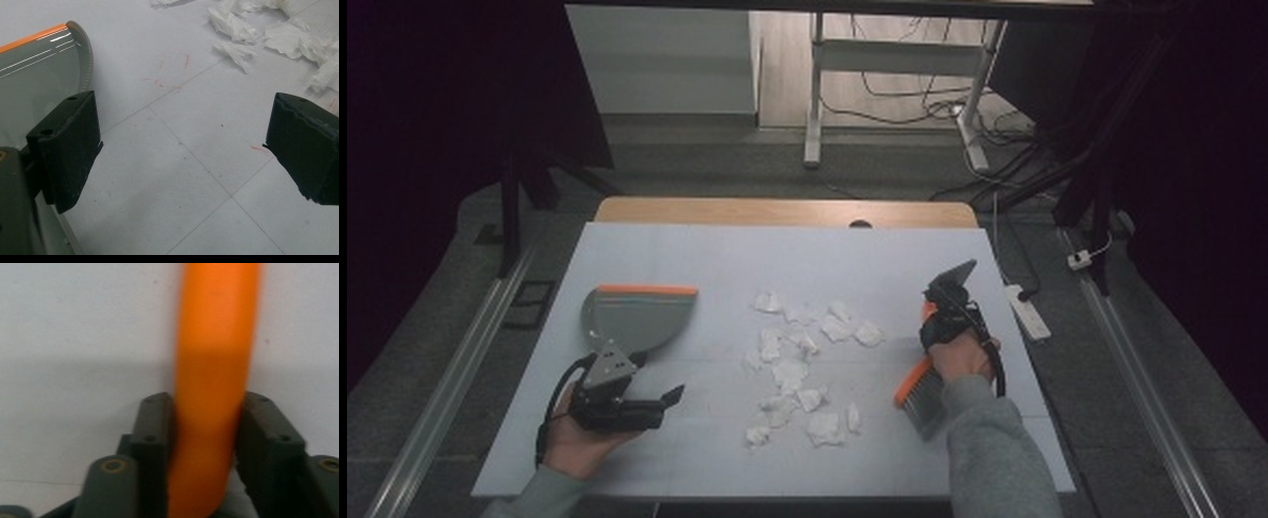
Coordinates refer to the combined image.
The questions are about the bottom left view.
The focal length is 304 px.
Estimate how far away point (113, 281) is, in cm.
10.3
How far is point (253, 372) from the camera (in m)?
0.108
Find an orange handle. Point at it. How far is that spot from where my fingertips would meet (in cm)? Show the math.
Where the fingertips would meet: pixel (200, 417), depth ≈ 11.2 cm
Orange handle: pixel (216, 372), depth ≈ 8.3 cm
Ahead = object depth − fingertip depth = 8.3 − 11.2 = -2.9 cm
Right of the fingertips ≈ 0.2 cm
Down from the fingertips ≈ -1.4 cm
Distance = √(ahead² + right² + down²) = √((-2.9)² + 0.2² + (-1.4)²) = 3.2 cm
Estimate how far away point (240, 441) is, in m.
0.087
